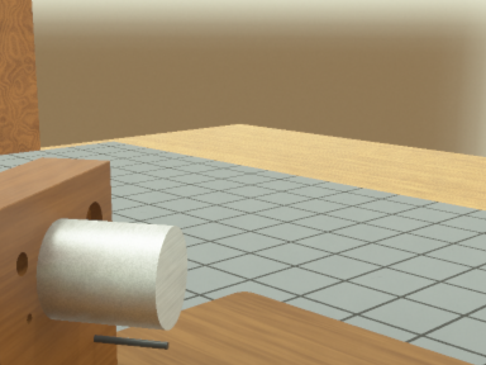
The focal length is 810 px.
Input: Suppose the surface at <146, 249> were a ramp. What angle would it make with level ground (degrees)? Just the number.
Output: 41
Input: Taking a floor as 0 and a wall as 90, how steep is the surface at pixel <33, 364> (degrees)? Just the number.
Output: 90
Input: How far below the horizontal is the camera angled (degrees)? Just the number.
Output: 11
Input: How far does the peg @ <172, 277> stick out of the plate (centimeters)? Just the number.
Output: 6.0
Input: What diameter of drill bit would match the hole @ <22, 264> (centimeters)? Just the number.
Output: 1.1
